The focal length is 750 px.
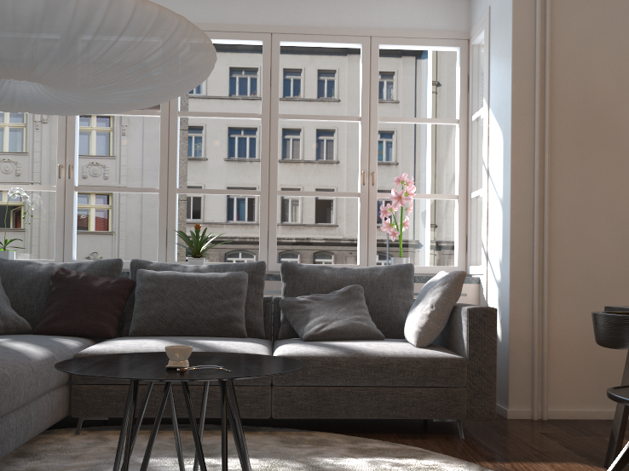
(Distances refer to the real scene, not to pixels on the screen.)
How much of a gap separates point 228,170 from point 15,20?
194 feet

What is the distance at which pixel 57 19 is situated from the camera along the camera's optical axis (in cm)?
229

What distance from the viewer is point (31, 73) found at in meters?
2.57

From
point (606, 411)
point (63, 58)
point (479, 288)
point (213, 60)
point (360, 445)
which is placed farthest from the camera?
point (479, 288)

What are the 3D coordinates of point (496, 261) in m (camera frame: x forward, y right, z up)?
(4.55, 1.10, -0.16)

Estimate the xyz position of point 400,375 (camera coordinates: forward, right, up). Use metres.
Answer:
(3.64, 0.42, -0.68)

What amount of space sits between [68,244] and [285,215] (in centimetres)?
5486

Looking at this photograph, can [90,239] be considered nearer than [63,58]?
No

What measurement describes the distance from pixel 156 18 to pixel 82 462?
178cm

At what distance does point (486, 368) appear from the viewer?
367 centimetres

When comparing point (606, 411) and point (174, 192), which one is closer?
point (606, 411)

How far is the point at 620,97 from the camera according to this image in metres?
4.38

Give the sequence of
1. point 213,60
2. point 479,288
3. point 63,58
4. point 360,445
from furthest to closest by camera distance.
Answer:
point 479,288 > point 360,445 > point 213,60 > point 63,58

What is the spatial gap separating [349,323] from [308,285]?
0.47 meters

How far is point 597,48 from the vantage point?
14.4ft

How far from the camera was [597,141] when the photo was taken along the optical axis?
172 inches

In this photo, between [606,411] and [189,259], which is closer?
[606,411]

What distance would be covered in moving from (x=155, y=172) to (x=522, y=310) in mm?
58298

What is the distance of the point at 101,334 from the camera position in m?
4.16

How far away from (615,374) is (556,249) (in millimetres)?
791

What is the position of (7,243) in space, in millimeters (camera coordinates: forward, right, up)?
(4927, -2005, -51)

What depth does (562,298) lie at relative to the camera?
14.1ft

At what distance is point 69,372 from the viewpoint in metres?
2.31
